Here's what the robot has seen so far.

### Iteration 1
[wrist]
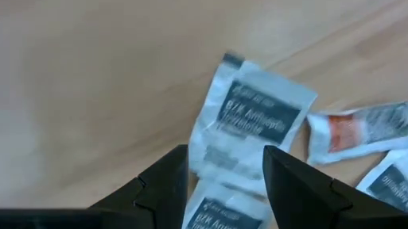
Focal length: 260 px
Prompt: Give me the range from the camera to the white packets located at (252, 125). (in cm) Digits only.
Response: 12.3


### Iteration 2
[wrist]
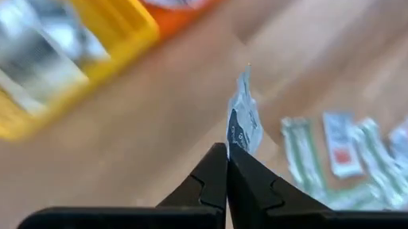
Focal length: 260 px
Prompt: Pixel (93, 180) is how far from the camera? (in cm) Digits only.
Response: 19.2

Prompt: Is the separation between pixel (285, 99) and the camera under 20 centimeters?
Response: Nope.

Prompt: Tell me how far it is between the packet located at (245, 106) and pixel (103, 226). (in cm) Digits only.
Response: 9.3

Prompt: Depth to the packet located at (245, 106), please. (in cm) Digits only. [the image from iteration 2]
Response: 12.0


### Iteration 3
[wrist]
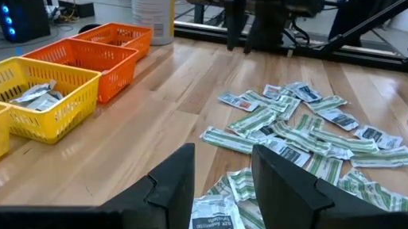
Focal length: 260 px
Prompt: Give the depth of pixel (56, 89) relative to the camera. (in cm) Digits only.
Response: 38.7


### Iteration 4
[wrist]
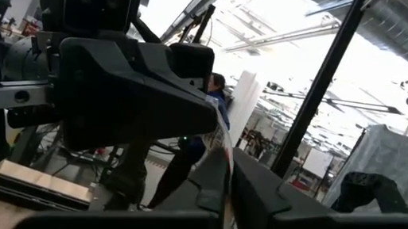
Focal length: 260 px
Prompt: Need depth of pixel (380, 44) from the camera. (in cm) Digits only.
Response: 246.8

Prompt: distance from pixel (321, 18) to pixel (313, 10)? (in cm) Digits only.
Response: 23.6

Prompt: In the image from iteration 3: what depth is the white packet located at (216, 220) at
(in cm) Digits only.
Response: 23.8

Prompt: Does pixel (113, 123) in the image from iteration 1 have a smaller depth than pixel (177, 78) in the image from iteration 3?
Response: Yep.

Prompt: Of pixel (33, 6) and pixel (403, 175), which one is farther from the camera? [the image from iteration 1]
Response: pixel (403, 175)

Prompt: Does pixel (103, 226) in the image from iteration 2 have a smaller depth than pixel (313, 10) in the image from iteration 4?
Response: Yep.

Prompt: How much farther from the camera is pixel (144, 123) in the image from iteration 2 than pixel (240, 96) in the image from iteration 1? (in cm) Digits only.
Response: 9.2

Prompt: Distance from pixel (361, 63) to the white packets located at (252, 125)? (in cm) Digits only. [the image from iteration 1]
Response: 6.2

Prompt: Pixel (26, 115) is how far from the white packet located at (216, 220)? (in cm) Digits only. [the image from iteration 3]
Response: 23.3

